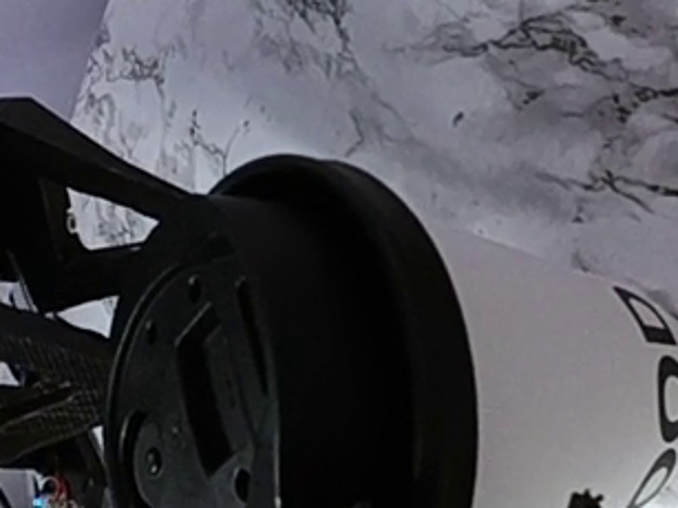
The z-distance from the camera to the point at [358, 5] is thirty-one centimetres.
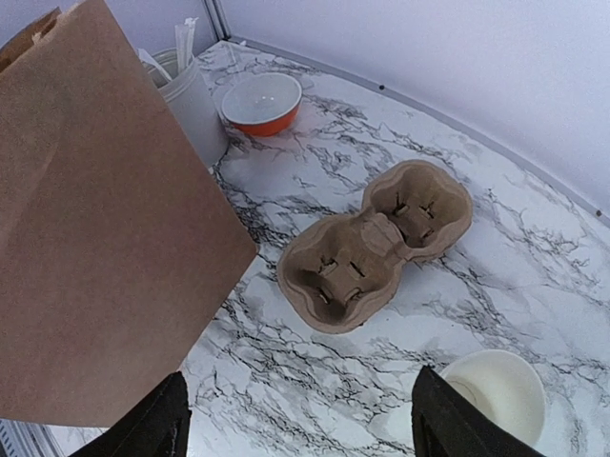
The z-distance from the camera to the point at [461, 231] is thirty centimetres.
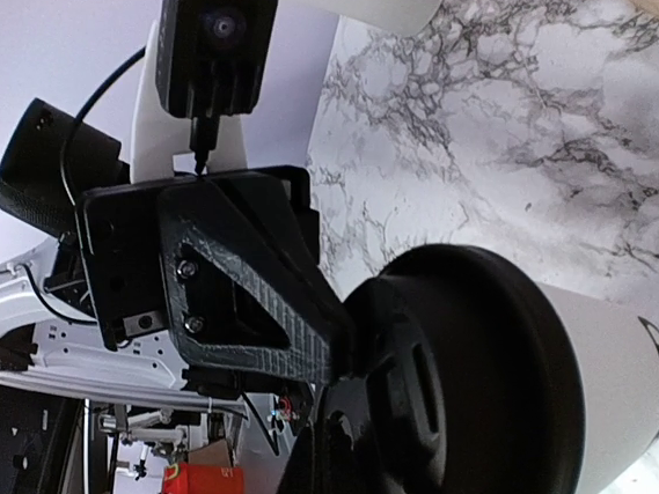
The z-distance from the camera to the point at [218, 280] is thirteen centimetres.
